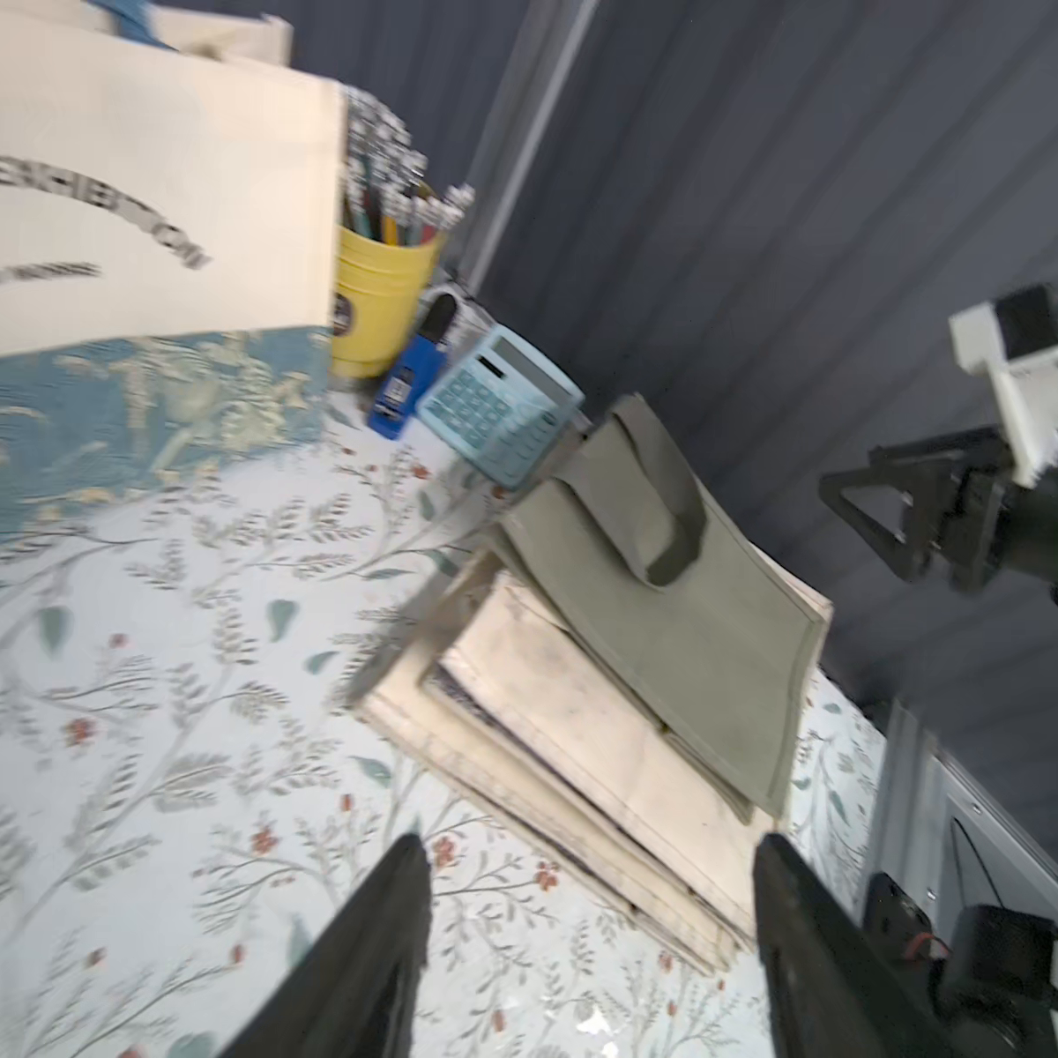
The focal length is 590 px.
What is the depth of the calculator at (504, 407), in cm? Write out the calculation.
Actual span ≈ 12.1 cm
Endpoints: (455, 365), (550, 446)
Apparent span = √((550 − 455)² + (446 − 365)²) = 125 px
Depth = focal length × actual span ÷ apparent span = 590 × 12.1 ÷ 125 = 57.1 cm
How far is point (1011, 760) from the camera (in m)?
0.673
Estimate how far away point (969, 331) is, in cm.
29.7
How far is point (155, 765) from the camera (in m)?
0.335
